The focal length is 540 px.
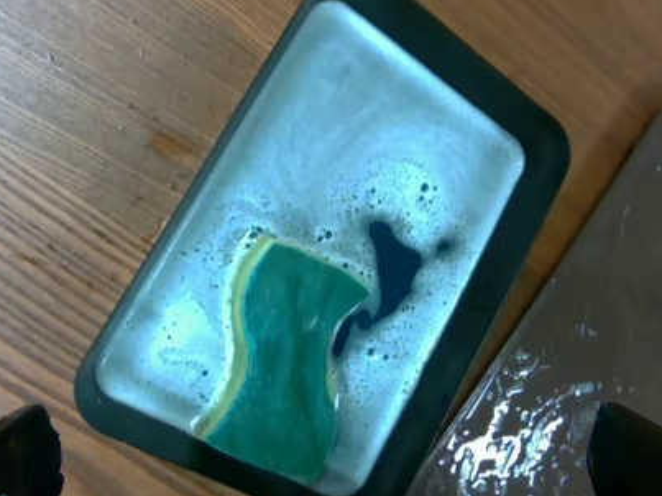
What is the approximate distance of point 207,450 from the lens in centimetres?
29.4

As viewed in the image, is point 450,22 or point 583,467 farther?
point 583,467

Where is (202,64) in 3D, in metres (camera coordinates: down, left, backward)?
(-0.100, 0.070, -0.290)

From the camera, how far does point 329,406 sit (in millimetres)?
301

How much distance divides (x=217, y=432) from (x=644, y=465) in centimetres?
24.0

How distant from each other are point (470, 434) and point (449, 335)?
0.230ft

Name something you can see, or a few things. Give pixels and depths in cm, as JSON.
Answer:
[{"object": "dark blue blot", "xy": [390, 260], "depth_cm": 32.8}]

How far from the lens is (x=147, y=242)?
0.930 ft

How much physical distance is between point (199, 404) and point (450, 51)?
0.262 m

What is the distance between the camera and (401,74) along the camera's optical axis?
1.073ft

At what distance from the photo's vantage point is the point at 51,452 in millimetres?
96

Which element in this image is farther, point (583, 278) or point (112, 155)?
point (583, 278)

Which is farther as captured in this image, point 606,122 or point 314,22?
point 606,122

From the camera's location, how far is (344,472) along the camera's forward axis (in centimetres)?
32.2

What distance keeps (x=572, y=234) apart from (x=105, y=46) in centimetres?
32.1

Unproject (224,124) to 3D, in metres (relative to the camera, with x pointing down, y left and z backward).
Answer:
(-0.069, 0.059, -0.295)

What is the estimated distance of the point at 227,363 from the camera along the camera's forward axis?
0.974ft

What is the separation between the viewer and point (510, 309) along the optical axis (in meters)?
0.362
